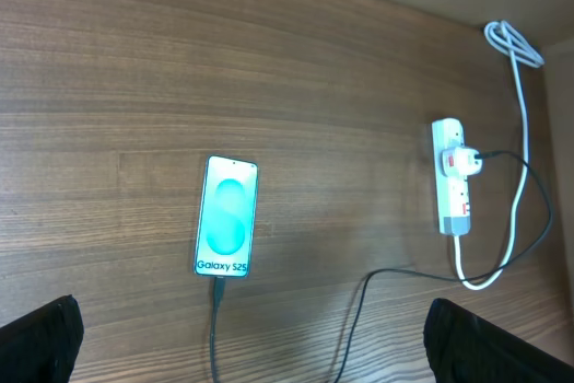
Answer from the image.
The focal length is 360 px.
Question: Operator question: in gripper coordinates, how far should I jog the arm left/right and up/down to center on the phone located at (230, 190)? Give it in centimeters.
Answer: 3.6 centimeters left, then 12.4 centimeters down

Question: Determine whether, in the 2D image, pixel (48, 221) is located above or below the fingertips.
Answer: Above

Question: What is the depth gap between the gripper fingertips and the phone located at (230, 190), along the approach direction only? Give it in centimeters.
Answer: Around 32.9 centimeters

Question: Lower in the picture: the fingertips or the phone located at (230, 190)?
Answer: The fingertips

